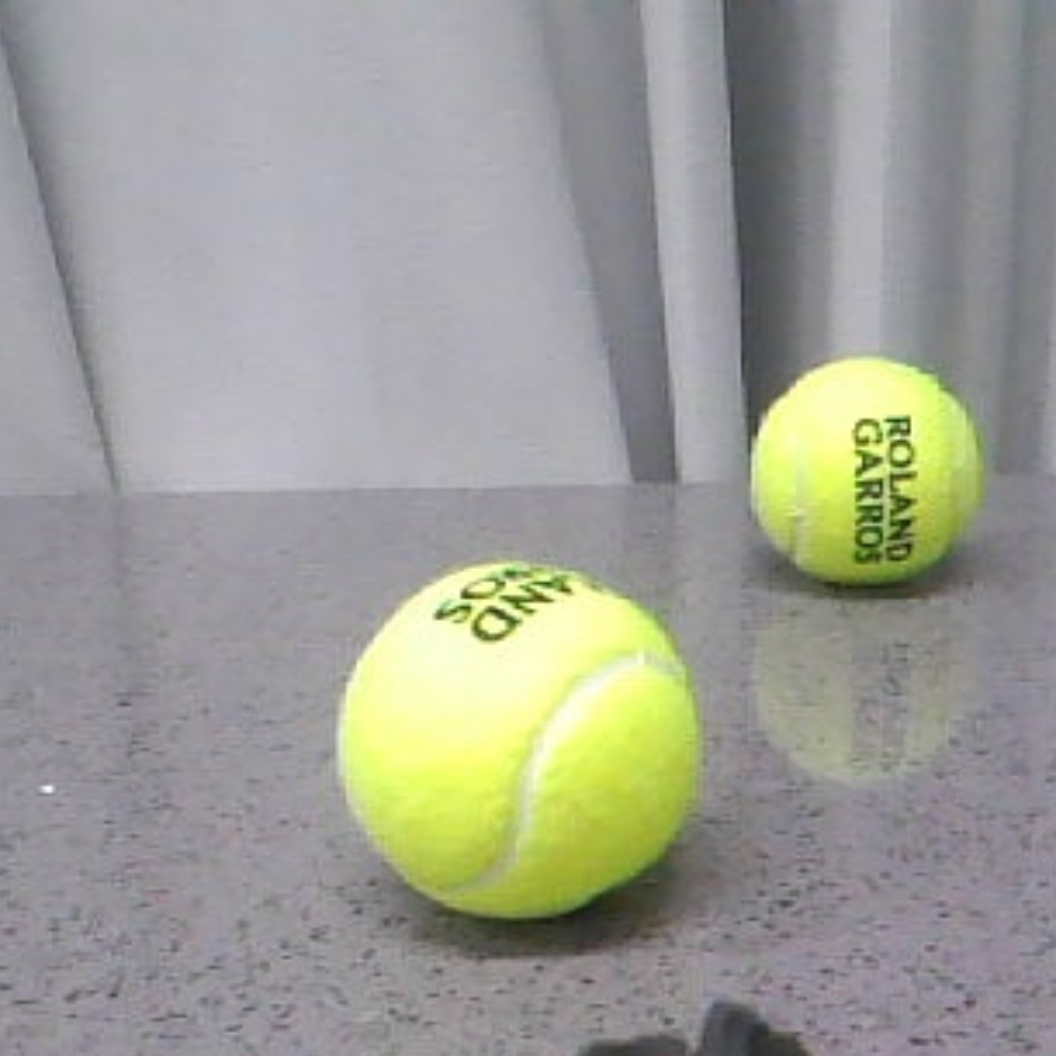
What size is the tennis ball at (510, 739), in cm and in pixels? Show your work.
Real span: about 6.7 cm
Endpoints: (337, 739), (697, 739)
Span in the image = 697 - 337 = 360 px
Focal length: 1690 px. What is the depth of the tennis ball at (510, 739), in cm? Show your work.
Depth = focal length * real span / span in the image = 1690 * 6.7 / 360 = 31.5 cm
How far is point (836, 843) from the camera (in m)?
0.36
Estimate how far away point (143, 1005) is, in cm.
30.8
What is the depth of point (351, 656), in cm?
47.8
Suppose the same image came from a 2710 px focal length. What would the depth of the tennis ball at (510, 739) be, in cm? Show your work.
Depth = focal length * real span / span in the image = 2710 * 6.7 / 360 = 50.4 cm
